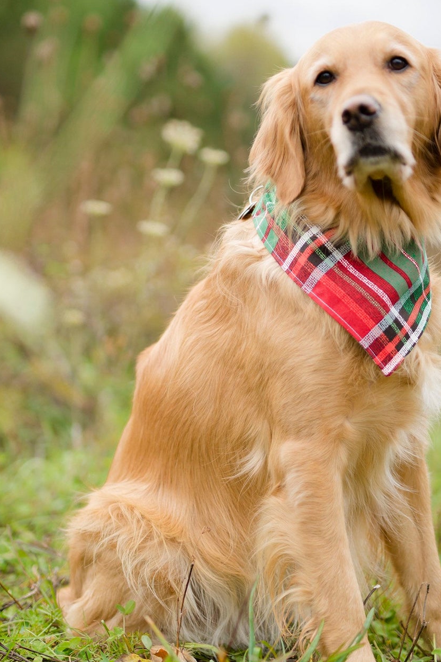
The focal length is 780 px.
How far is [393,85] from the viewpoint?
205 centimetres

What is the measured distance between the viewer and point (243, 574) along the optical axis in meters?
2.21

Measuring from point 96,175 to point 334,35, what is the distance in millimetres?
3128

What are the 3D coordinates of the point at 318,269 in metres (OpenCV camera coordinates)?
(0.26, -0.16, 2.05)

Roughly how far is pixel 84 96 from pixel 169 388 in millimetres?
3729

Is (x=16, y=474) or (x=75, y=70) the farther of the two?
(x=75, y=70)

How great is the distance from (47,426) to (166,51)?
533 cm

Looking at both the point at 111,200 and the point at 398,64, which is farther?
the point at 111,200

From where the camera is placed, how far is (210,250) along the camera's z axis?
2632 mm

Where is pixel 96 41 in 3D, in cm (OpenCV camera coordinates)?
(-134, -311, 837)

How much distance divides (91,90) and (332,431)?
3.92m

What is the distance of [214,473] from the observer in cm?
223

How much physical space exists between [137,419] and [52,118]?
3.24 m

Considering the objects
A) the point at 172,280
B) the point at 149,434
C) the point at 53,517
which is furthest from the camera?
the point at 172,280

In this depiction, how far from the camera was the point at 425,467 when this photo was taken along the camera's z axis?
2.37m

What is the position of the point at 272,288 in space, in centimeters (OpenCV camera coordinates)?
(14, -11, 214)

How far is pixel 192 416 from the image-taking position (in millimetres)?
2245

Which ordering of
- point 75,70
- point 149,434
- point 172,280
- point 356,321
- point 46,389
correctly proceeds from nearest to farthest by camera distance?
point 356,321, point 149,434, point 46,389, point 172,280, point 75,70

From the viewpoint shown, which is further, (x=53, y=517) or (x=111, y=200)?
(x=111, y=200)

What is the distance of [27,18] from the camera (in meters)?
3.51

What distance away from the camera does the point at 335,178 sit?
2149 millimetres

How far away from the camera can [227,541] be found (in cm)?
222

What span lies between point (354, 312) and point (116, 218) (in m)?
3.45
